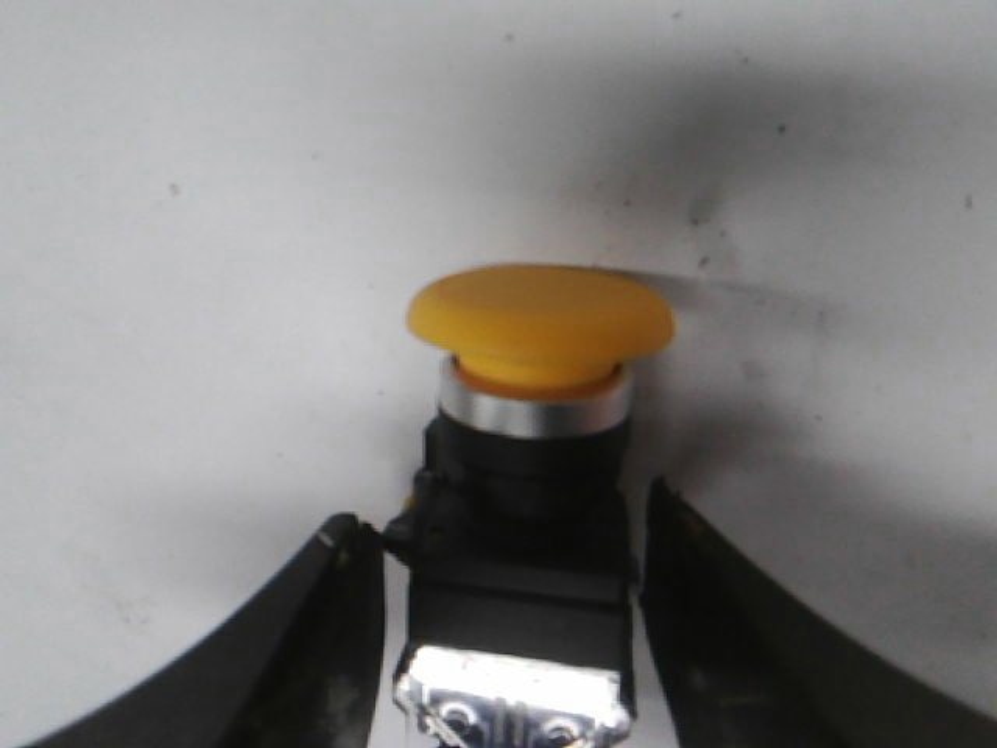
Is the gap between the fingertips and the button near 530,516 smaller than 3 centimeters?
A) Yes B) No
A
